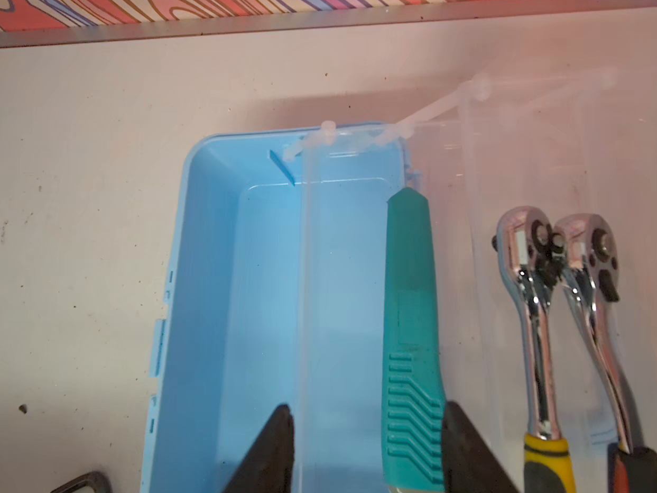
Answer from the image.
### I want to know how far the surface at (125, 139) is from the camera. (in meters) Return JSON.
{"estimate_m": 0.373}

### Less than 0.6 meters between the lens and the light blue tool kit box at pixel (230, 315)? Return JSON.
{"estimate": true}

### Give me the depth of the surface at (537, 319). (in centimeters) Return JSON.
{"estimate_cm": 14.0}

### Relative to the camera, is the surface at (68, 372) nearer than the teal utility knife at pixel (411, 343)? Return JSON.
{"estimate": false}

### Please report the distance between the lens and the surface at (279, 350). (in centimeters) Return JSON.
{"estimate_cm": 28.8}

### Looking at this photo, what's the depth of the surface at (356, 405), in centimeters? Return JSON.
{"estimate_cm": 26.5}

